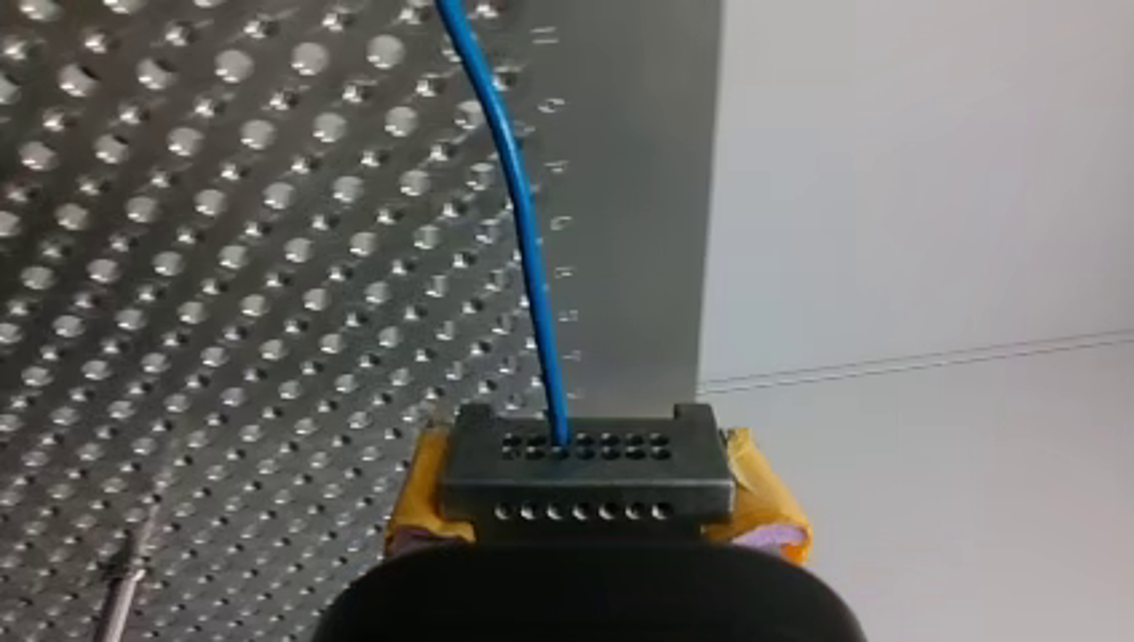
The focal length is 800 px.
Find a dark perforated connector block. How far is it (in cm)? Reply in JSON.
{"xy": [635, 482], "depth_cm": 11.0}
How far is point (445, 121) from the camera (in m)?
0.23
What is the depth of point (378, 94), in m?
0.22
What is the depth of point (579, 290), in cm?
27.9
